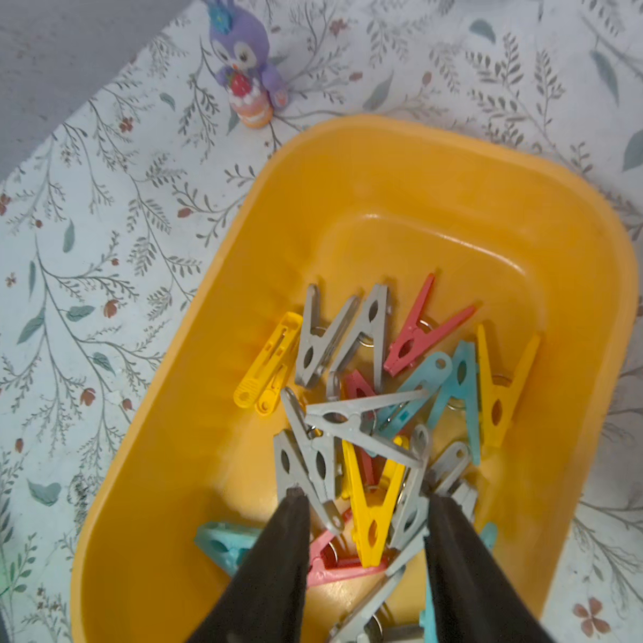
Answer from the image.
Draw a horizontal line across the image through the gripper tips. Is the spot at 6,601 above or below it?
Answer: Below
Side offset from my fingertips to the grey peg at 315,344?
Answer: Left 2.9 cm
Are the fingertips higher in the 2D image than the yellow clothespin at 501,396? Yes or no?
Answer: No
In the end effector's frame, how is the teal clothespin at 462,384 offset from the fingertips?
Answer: Right 4.7 cm, down 2.2 cm, forward 8.5 cm
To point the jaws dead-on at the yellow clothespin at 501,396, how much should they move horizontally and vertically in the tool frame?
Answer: Right 6.5 cm, down 2.4 cm
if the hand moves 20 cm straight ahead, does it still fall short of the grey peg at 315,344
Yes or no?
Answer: No
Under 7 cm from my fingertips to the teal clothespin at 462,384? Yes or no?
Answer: No
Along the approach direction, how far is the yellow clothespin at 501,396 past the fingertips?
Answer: About 8.0 cm
